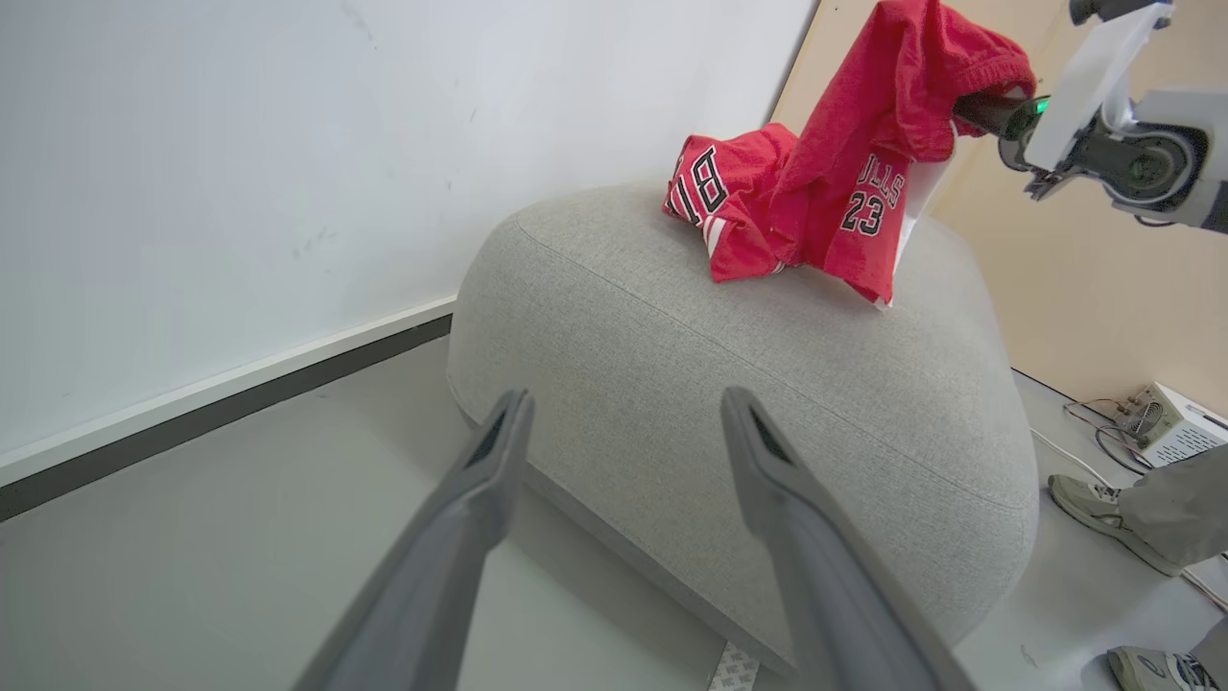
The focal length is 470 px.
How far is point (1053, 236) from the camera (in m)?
1.227
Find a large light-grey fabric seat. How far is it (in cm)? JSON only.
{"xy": [599, 322], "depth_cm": 40.2}
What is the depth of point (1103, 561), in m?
0.828
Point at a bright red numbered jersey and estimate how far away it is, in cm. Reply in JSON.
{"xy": [726, 174], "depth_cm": 42.5}
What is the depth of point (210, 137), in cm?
39.1
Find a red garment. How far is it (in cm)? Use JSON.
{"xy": [923, 59], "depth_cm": 31.9}
